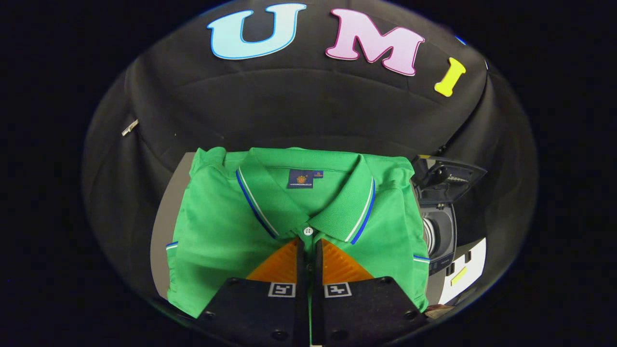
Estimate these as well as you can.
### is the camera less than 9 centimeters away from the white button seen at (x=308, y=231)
nope

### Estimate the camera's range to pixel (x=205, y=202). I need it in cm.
14.7

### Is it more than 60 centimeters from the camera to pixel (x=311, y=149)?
yep

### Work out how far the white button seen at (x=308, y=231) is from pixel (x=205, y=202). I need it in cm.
12.0

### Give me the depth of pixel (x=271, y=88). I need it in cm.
47.9

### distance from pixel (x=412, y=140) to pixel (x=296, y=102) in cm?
68.1

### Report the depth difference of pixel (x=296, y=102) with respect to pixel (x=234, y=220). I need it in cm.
40.6

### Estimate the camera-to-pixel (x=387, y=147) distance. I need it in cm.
80.9

